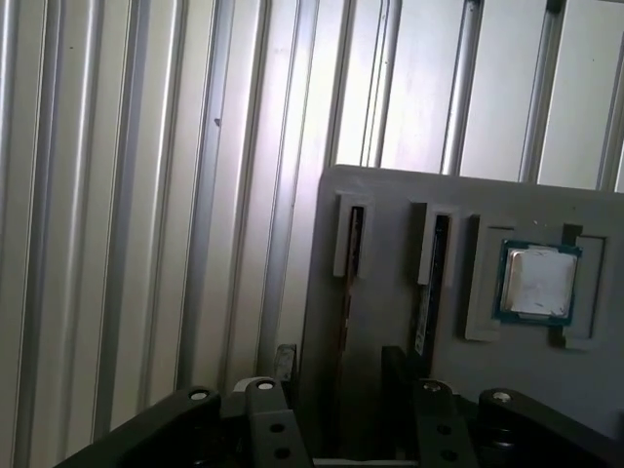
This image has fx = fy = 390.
Say the depth of the surface at (562, 314). Reply in plain English. Answer: Estimated at 173 millimetres.
Tell me the distance from the viewpoint to the surface at (262, 145). Reply in plain English. Answer: The surface at (262, 145) sits about 184 millimetres away.
Could you estimate how far the surface at (412, 223) is from the camera? Reply in plain English. Answer: Around 179 millimetres.
If I'm looking through this camera, how far away is the surface at (502, 276)? Reply in plain English. Answer: It's 173 millimetres away.
